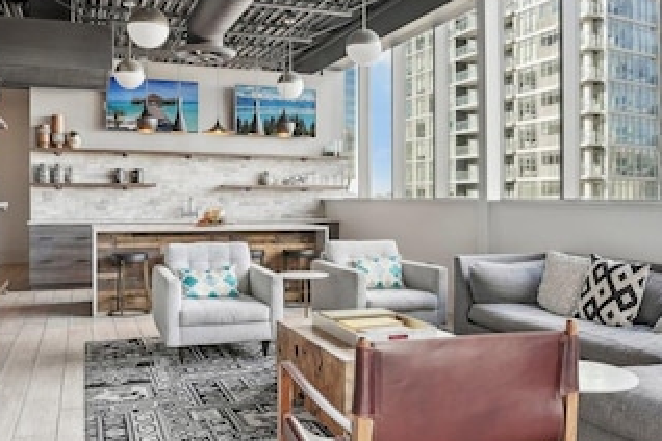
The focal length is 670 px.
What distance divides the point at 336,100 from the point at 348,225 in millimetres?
2076

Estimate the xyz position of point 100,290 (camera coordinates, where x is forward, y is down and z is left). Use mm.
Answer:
(7045, 717, 2350)

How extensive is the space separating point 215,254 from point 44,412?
1.89m

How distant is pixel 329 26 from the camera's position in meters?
8.82

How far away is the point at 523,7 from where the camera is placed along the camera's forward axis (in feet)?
20.1

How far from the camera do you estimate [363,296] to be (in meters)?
4.84

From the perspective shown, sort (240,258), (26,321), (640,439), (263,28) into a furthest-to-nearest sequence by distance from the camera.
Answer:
(263,28)
(26,321)
(240,258)
(640,439)

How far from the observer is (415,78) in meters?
8.30

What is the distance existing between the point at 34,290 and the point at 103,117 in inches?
92.8

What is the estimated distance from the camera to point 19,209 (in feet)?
35.2

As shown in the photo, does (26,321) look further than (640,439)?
Yes

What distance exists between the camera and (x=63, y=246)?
8587mm

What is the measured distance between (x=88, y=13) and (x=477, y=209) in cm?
568

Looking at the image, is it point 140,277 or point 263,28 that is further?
point 263,28

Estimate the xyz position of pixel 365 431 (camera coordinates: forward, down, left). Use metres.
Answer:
(1.58, 0.50, -0.08)

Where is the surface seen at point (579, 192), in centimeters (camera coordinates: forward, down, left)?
(558, -24, -214)

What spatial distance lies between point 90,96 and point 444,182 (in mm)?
4769

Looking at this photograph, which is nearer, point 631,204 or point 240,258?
point 631,204

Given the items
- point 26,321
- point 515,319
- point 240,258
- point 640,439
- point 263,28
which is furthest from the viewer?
point 263,28

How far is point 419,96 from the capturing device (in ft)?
26.9

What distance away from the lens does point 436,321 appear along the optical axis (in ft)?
17.0

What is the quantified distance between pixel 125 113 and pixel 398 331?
21.9 feet

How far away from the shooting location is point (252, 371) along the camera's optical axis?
15.4 ft
